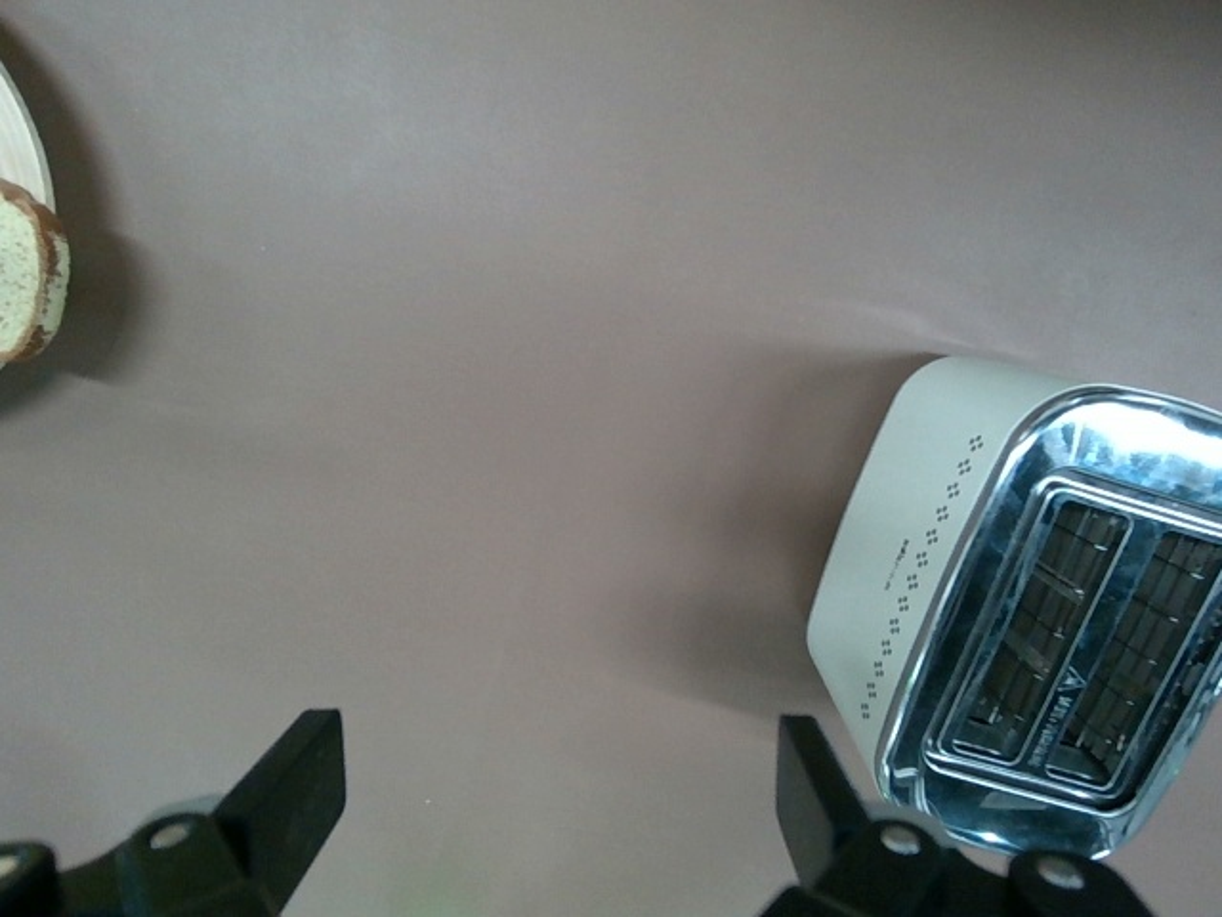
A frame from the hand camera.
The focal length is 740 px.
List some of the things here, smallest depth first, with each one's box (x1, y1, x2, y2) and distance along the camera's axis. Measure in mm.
1. white toaster: [808, 357, 1222, 858], 380 mm
2. bread slice: [0, 180, 69, 363], 435 mm

